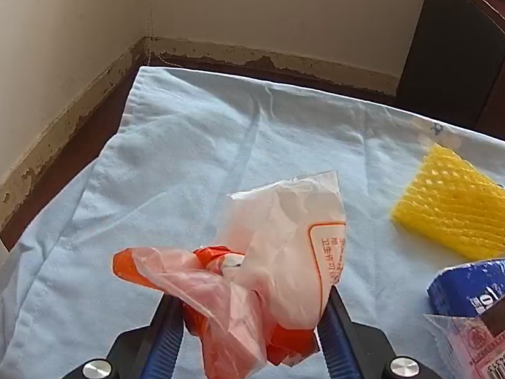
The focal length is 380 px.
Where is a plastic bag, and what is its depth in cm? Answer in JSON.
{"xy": [253, 292], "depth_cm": 9.9}
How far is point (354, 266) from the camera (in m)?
0.204
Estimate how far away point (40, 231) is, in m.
0.188
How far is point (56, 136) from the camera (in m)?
0.914
